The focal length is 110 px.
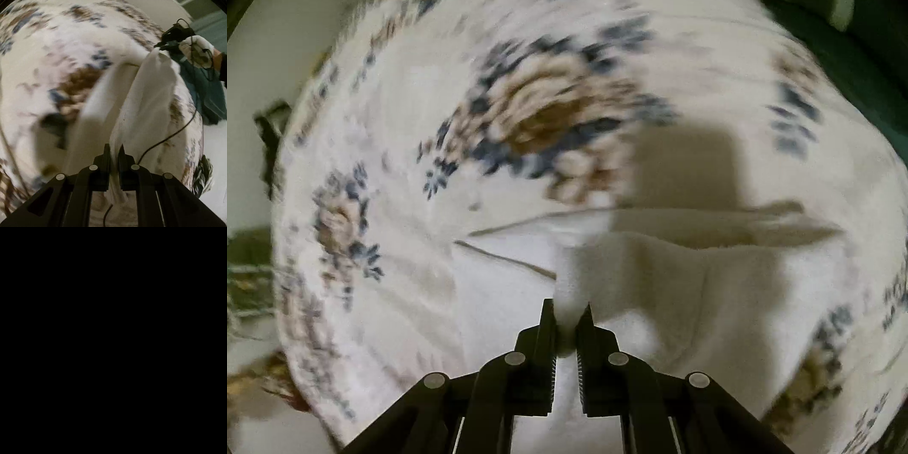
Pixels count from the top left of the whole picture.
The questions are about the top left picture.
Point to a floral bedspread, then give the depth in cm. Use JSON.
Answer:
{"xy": [50, 52], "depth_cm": 16.5}

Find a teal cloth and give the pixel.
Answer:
[206, 91]

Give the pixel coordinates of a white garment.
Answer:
(150, 98)

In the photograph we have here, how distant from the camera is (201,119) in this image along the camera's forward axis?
2.437 feet

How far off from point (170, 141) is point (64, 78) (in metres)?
0.358

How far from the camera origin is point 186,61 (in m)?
0.533

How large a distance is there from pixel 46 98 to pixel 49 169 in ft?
0.355

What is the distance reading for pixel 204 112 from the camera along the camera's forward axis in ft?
2.272

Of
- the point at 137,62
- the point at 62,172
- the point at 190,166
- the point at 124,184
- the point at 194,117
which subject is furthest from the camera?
the point at 194,117

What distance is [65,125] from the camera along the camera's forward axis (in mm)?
158

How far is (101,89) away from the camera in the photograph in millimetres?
212

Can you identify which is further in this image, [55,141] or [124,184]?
[55,141]

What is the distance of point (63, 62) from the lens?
18.2cm

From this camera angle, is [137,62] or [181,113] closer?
[137,62]

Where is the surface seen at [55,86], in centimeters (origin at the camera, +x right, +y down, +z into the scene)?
(-10.0, -4.7, 16.2)

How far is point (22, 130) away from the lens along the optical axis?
112 mm

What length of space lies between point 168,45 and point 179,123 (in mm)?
318

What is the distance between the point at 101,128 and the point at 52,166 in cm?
10.4

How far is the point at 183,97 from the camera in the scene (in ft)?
1.709

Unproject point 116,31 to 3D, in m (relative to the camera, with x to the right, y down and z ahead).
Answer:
(0.011, -0.316, 0.323)

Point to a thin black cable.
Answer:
(173, 135)
